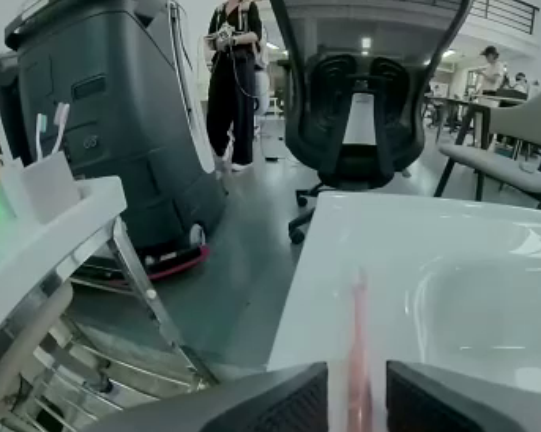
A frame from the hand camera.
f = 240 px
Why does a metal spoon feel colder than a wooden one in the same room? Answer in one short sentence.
Metal conducts heat away from your hand faster than wood does.
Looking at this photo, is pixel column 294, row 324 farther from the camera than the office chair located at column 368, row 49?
No.
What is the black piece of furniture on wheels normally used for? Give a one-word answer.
Sitting
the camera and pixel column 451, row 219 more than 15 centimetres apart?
Yes.
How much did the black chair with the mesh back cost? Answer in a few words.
Can't tell from the photo.
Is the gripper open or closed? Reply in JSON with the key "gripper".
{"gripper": "open"}
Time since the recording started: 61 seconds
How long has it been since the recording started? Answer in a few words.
61 seconds
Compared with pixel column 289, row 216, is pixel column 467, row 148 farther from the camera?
No.
